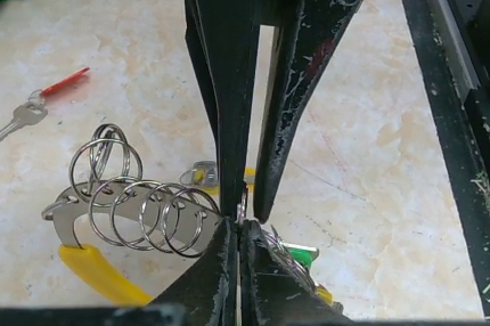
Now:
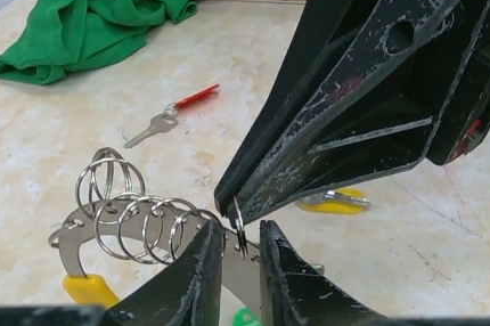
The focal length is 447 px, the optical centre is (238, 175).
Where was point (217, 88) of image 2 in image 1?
[87, 71]
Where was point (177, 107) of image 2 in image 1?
[44, 95]
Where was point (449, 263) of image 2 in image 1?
[342, 228]
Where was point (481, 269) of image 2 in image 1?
[369, 229]
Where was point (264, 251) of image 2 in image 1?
on the gripper
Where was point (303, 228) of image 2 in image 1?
hidden
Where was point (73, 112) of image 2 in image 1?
out of view
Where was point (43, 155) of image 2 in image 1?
out of view
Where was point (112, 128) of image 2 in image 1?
out of view
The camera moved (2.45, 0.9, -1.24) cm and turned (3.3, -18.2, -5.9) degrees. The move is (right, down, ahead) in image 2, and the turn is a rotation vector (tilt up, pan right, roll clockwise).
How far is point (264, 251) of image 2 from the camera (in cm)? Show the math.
Same point in image 1: it moves with the camera, so can't triangulate
Estimated depth ≈ 12.2 cm
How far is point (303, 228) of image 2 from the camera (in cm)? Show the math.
Same point in image 1: hidden, so can't triangulate
Estimated depth ≈ 30.8 cm
